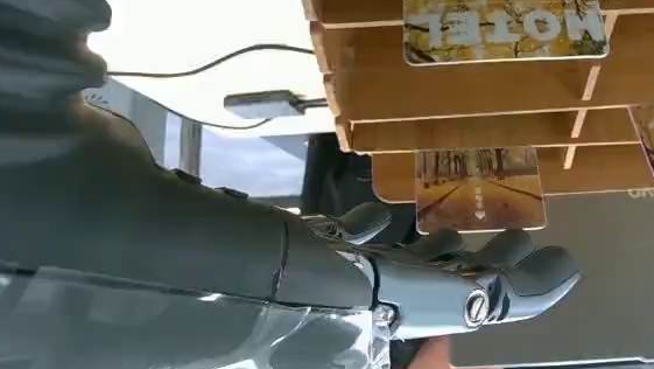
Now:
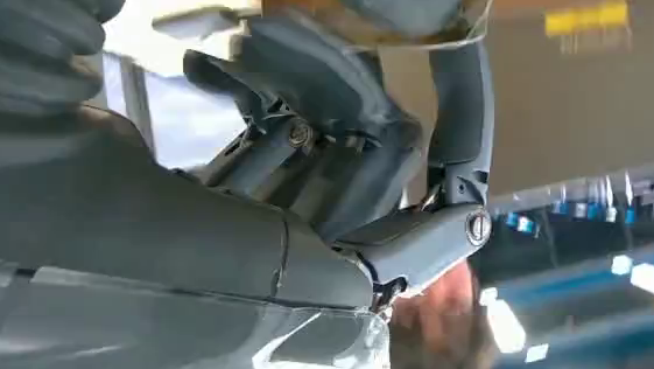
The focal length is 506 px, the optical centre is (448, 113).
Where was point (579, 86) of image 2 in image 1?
[645, 236]
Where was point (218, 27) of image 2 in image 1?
[285, 113]
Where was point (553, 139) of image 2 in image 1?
[612, 292]
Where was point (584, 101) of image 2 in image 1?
[649, 253]
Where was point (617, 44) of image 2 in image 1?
out of view
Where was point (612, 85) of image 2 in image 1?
out of view
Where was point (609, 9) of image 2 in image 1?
out of view
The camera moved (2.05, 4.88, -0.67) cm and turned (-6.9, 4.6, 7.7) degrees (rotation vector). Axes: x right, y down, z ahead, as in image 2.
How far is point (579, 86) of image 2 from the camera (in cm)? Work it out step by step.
Match in image 1: (645, 236)
Lens distortion: small
With the camera's turn undone = (645, 236) rotated by (6.9, -4.6, -7.7) degrees = (606, 147)
Disparity in y = 147 - 86 = 61 px
Pixels from centre = 147 - 113 = 34 px
Depth = (focal length * move down - pixels from centre * move ahead) / disparity = (506 * 4.88 - 34 * (-0.67)) / 61 = (2469.28 - (-22.78)) / 61 = 2492.06 / 61 = 40.9 cm
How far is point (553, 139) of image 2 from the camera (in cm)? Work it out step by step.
Match in image 1: (612, 292)
Lens distortion: small
With the camera's turn undone = (612, 292) rotated by (6.9, -4.6, -7.7) degrees = (581, 203)
Disparity in y = 203 - 139 = 64 px
Pixels from centre = 203 - 113 = 90 px
Depth = (focal length * move down - pixels from centre * move ahead) / disparity = (506 * 4.88 - 90 * (-0.67)) / 64 = (2469.28 - (-60.3)) / 64 = 2529.58 / 64 = 39.5 cm
